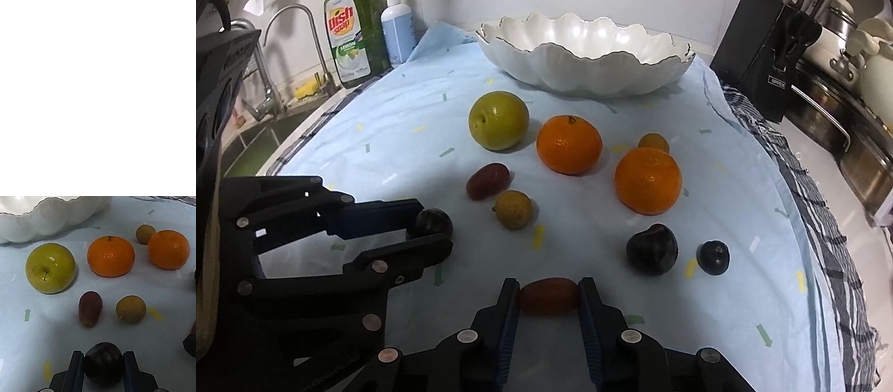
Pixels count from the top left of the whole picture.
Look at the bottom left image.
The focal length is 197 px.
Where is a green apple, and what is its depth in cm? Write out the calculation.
Position in the image: (50, 268)
Edges: (27, 278), (74, 258)
Span in pixels = √((74 − 27)² + (278 − 258)²) = 51 px
Physical span ≈ 4.6 cm
Distance from the camera = focal length × physical span ÷ span in pixels = 197 × 4.6 ÷ 51 = 17.8 cm
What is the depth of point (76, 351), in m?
0.115
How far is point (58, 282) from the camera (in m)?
0.169
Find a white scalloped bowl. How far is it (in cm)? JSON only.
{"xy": [73, 211], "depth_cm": 22.6}
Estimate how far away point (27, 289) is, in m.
0.193
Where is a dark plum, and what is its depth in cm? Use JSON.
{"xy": [104, 369], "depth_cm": 11.0}
